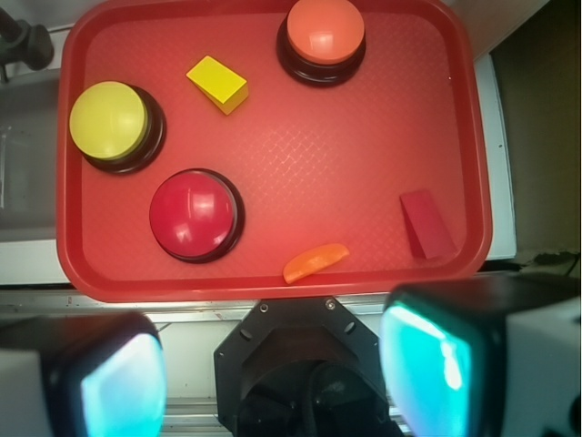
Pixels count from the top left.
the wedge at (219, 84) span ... 5.9cm
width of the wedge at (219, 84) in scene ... 3.5cm
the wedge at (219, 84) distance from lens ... 28.5cm
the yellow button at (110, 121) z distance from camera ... 26.5cm
